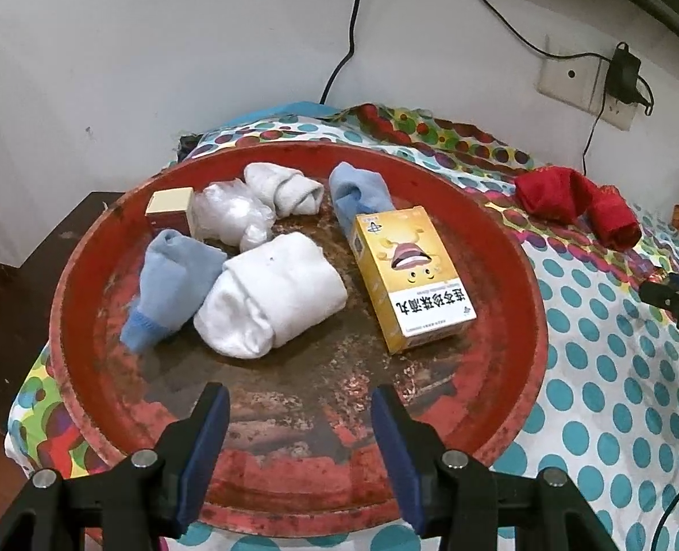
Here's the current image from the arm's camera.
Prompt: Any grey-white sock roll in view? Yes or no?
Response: Yes.

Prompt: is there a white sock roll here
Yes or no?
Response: Yes.

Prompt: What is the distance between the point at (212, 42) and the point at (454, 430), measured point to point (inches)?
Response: Roughly 20.6 in.

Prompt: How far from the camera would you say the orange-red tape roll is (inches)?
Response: I can't see the orange-red tape roll here.

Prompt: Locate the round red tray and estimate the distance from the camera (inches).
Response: (529, 302), 8.1 in

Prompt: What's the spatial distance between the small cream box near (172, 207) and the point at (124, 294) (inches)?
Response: I'd say 3.2 in.

